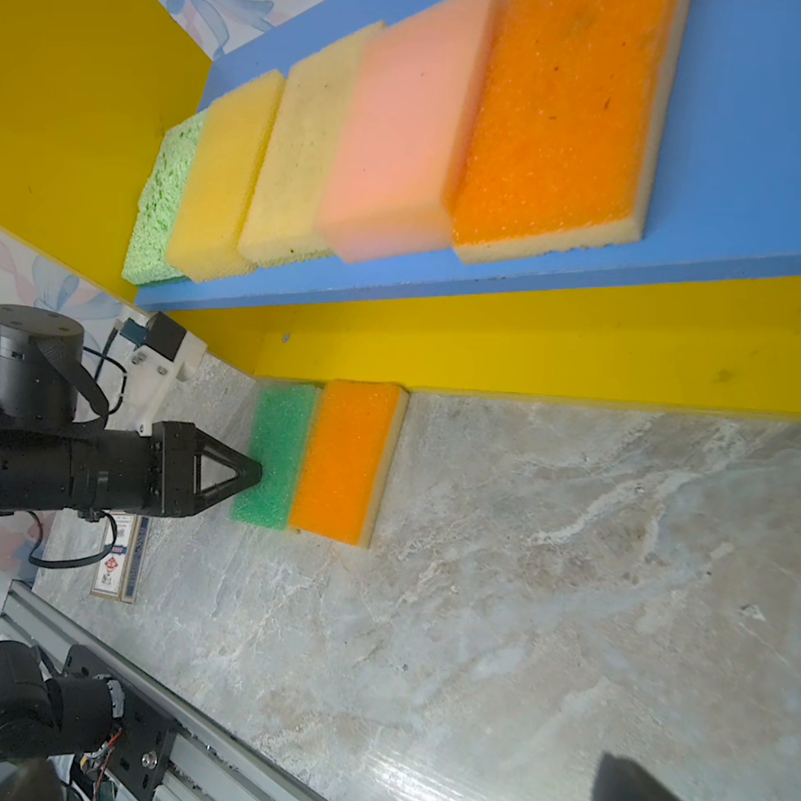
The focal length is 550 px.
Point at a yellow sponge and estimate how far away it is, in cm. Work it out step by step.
Pixel: (283, 239)
Edges: (282, 263), (331, 45)
Span in the image = √((331 − 282)² + (263 − 45)²) = 223 px
Physical span ≈ 11.7 cm
Distance from the camera = focal length × physical span / span in the image = 550 × 11.7 / 223 = 28.9 cm
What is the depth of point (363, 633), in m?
0.392
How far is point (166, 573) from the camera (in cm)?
55.1
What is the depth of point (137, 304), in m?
0.423
